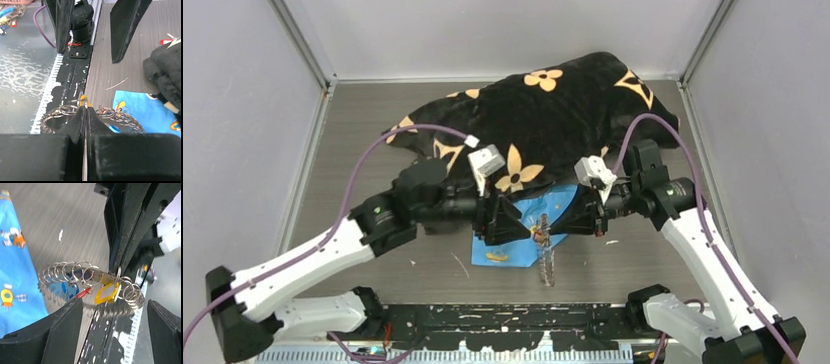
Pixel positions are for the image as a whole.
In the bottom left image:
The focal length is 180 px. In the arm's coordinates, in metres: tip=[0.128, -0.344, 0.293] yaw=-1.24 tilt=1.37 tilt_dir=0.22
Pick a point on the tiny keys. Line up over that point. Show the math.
Tiny keys: pixel (106, 293)
Spot straight below the gripper: (48, 342)
Offset right in the picture ≈ 0.014 m
Offset up in the picture ≈ 0.026 m
Picture right, in the arm's axes = (cos(yaw), sin(yaw)) = (cos(-1.24), sin(-1.24)) = (0.325, -0.946)
Picture up, in the arm's axes = (-sin(yaw), cos(yaw)) = (0.946, 0.325)
Move = offset right × picture right + offset up × picture up = 0.014 × (0.325, -0.946) + 0.026 × (0.946, 0.325) = (0.029, -0.005) m
New position = tip + move = (0.128, -0.344) + (0.029, -0.005) = (0.157, -0.349) m
Length of the move = √(0.029² + (-0.005)²) = 0.029 m
Lined up before the move (within 0.02 m)? 0.029 ≥ 0.02, so no
